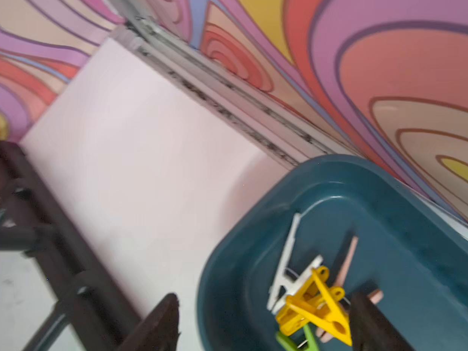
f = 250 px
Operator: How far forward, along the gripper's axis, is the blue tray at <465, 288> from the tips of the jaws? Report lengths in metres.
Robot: 0.061
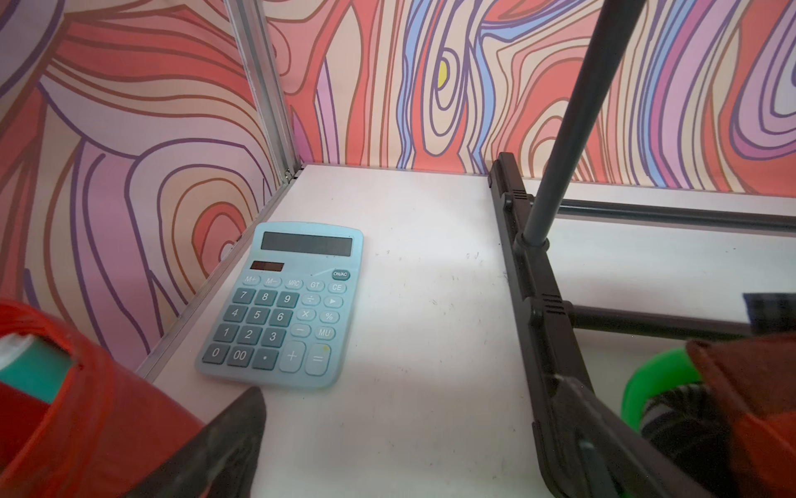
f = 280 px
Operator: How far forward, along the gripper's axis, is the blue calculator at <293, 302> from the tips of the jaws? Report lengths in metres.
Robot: 0.144
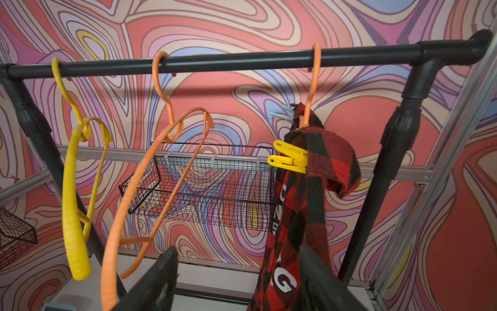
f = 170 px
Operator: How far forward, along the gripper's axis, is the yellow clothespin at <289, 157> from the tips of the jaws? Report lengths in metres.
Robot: 0.092
